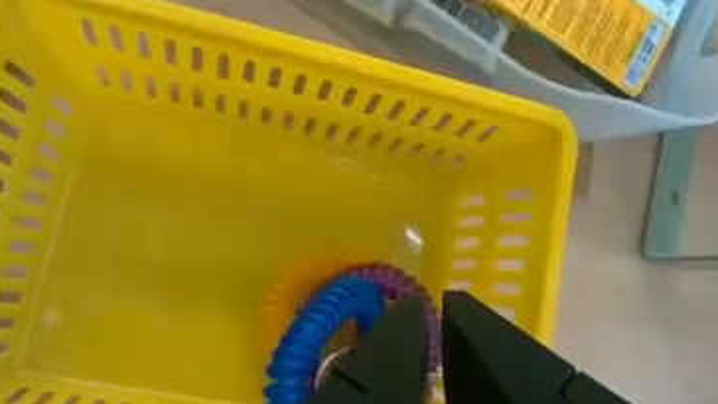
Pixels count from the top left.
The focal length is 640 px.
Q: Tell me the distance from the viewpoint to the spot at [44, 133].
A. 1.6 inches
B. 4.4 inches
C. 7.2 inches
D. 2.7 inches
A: C
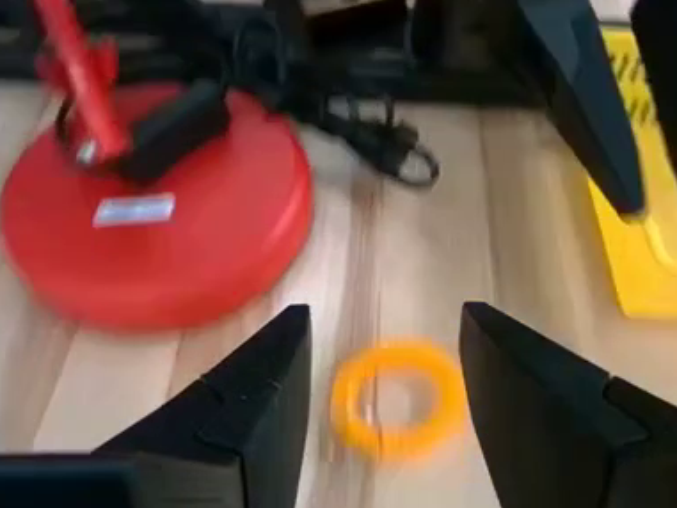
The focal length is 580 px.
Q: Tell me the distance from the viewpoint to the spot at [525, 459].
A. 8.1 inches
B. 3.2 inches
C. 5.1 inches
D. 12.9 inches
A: B
